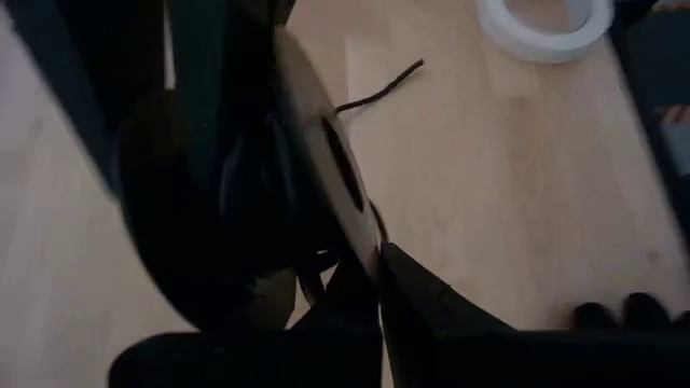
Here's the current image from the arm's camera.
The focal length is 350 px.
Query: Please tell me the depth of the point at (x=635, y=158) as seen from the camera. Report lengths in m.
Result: 0.29 meters, roughly.
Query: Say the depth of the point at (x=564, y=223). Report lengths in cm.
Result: About 28 centimeters.
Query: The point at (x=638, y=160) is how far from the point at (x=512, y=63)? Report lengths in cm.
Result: Best guess: 14 centimeters.
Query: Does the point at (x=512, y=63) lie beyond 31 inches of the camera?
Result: no
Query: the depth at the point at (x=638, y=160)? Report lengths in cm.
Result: Looks like 29 centimeters.
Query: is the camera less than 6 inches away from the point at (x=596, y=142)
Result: no
